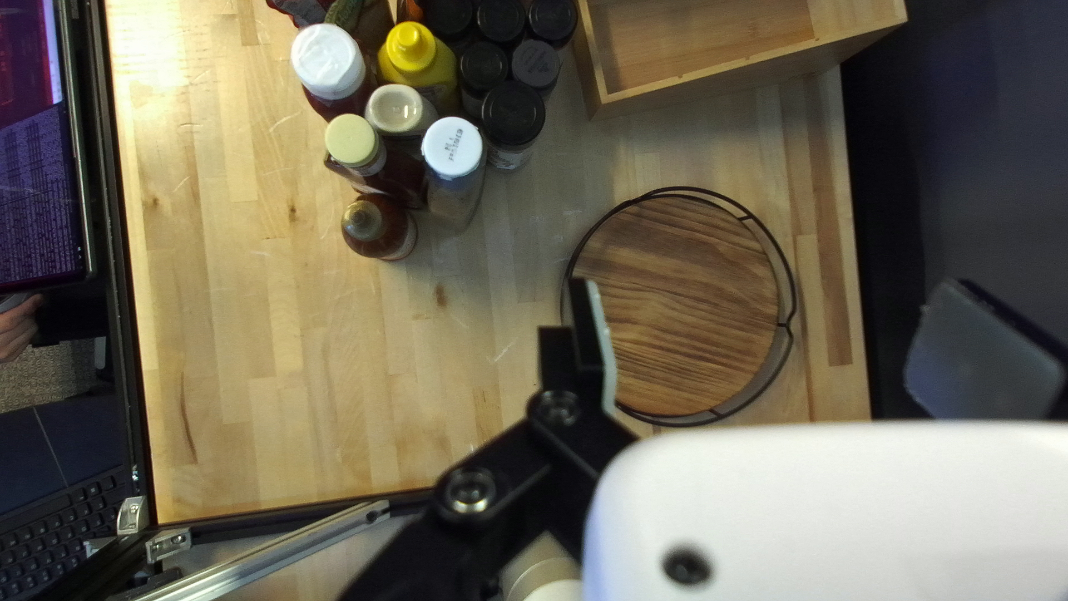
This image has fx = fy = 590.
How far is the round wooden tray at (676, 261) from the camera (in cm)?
63.1
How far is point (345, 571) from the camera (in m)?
0.611
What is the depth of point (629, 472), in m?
0.076
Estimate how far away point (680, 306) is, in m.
0.608
